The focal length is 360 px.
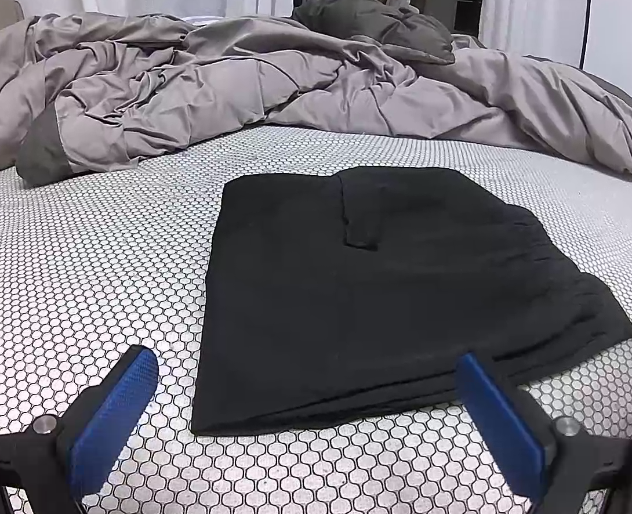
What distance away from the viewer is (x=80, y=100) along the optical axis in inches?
20.64

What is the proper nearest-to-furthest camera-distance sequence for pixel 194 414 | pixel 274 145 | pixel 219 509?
pixel 219 509 < pixel 194 414 < pixel 274 145

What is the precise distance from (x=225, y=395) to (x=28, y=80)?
0.776m

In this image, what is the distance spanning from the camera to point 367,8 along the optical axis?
0.774 metres

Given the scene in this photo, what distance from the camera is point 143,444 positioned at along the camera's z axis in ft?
0.546

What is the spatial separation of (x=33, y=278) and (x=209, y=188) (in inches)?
10.39

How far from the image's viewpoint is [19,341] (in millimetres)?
214

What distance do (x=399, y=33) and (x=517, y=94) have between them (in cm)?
32.2

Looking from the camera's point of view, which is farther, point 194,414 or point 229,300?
point 229,300

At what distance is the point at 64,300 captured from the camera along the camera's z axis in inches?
10.35

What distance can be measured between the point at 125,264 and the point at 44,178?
0.330 m

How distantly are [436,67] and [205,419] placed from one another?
824 millimetres

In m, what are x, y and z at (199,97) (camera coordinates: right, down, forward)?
(-0.223, -0.305, 0.607)

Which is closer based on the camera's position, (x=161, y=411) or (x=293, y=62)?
(x=161, y=411)

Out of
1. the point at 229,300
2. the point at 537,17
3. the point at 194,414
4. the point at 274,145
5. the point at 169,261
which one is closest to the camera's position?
the point at 194,414

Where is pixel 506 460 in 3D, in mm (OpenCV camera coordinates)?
(50, 53, 72)

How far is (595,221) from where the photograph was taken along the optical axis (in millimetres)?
428

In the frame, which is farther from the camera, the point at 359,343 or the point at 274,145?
the point at 274,145

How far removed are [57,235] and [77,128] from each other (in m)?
0.258

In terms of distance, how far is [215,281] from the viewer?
0.264m

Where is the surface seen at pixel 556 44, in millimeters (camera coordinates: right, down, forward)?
(1597, -1367, 1613)

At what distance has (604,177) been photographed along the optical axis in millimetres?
580

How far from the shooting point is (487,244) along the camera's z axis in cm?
30.6
